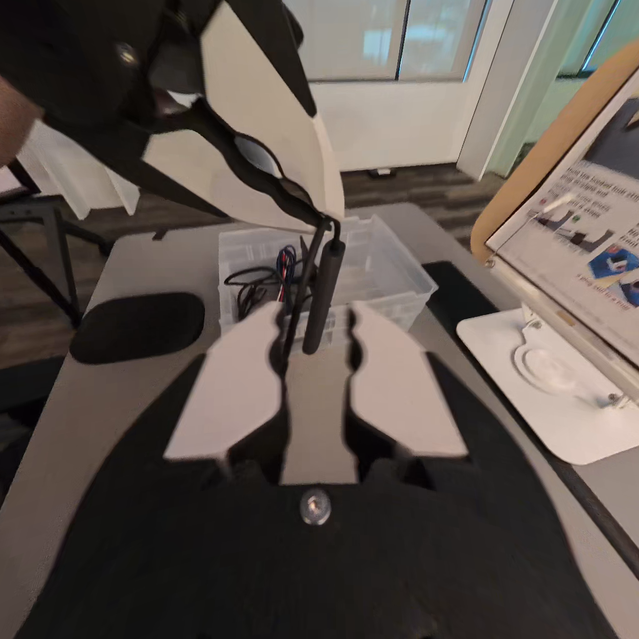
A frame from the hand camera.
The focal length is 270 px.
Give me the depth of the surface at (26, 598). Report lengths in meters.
Roughly 0.230 meters from the viewpoint.
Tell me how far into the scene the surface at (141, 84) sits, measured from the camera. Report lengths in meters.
0.096 meters from the camera.
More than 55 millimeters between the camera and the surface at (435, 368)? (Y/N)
Y.
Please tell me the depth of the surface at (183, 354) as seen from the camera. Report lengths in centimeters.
40.1 centimeters, roughly.
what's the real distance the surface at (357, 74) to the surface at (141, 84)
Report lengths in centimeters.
Somewhere around 305.5 centimeters.
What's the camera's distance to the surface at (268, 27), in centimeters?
It's roughly 8.6 centimeters from the lens.
